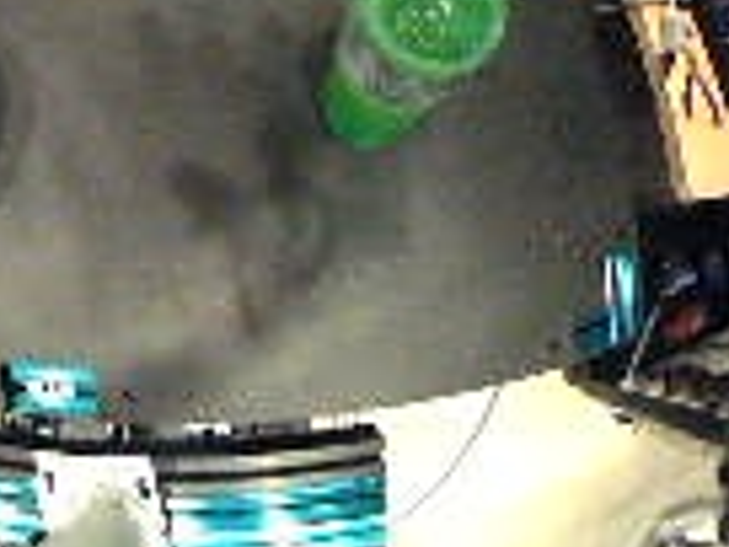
**Give me the range from the camera to the surface at (517, 340). Use m.**
0.357 meters.

**distance camera the surface at (99, 104)
Use m.**
0.279 meters.

**Find the depth of the surface at (645, 190). Use m.**
0.968 meters.

**The surface at (34, 463) is how far from the camera? Use m.**
0.351 meters.

**Is the surface at (603, 474) or is the surface at (217, 383) the farther one from the camera?**
The surface at (603, 474).

**Distance, the surface at (393, 420) to the surface at (645, 190)? Use m.**
0.882 meters.

